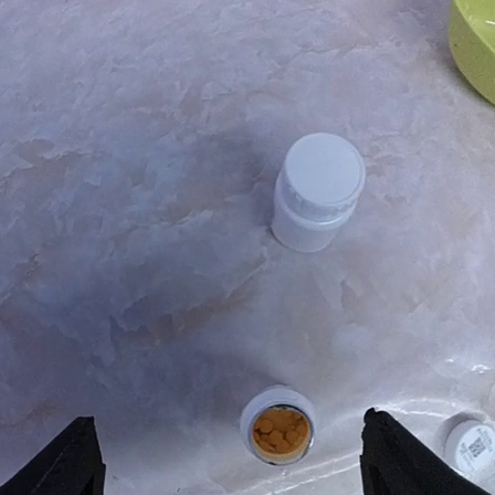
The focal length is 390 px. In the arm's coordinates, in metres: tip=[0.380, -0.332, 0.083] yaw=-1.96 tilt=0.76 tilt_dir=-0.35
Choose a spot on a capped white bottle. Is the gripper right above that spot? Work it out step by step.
Capped white bottle: at (317, 191)
Spot straight below the gripper: (237, 406)
Gap right in the image ≈ 0.030 m
Gap up in the image ≈ 0.074 m
Image right, in the arm's axes = (cos(yaw), sin(yaw)) = (cos(-1.96), sin(-1.96)) = (-0.379, -0.925)
Image up, in the arm's axes = (-sin(yaw), cos(yaw)) = (0.925, -0.379)
Move = gap right · image right + gap up · image up = 0.030 · (-0.379, -0.925) + 0.074 · (0.925, -0.379) = (0.057, -0.056) m
Target = tip + move = (0.380, -0.332) + (0.057, -0.056) = (0.437, -0.388) m
Length of the move = √(0.057² + (-0.056)²) = 0.080 m
Lined up (within 0.02 m)? 0.080 ≥ 0.02, so no
